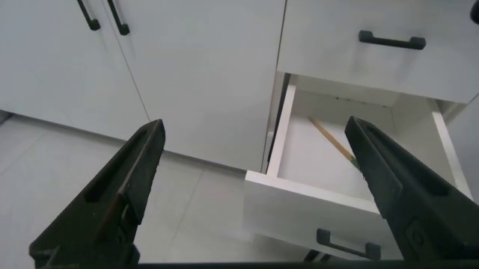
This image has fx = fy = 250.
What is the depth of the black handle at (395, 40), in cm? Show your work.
Actual size ≈ 10.7 cm
Edges: (358, 36), (425, 44)
Apparent size = √((425 − 358)² + (44 − 36)²) = 67 px
Distance = focal length × actual size / apparent size = 250 × 10.7 / 67 = 39.9 cm
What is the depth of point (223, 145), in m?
0.81
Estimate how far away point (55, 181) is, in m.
0.99
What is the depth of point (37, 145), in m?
1.09
